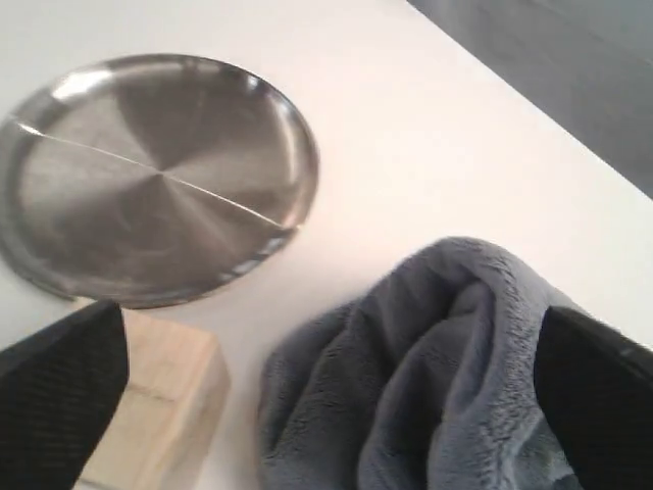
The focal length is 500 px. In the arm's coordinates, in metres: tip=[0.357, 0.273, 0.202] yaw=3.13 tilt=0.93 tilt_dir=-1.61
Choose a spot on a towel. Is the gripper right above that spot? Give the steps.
Towel: at (400, 392)
Where the gripper would land: (309, 464)
Gap right in the picture ≈ 0.041 m
Gap up in the picture ≈ 0.025 m
Picture right, in the arm's axes = (cos(yaw), sin(yaw)) = (cos(3.13), sin(3.13)) = (-1.000, 0.012)
Picture up, in the arm's axes = (-sin(yaw), cos(yaw)) = (-0.012, -1.000)
Move = gap right × picture right + gap up × picture up = 0.041 × (-1.000, 0.012) + 0.025 × (-0.012, -1.000) = (-0.041, -0.025) m
Target = tip + move = (0.357, 0.273) + (-0.041, -0.025) = (0.316, 0.248) m
Distance to move = √((-0.041)² + (-0.025)²) = 0.048 m
Lined up (within 0.02 m)? 0.048 ≥ 0.02, so no
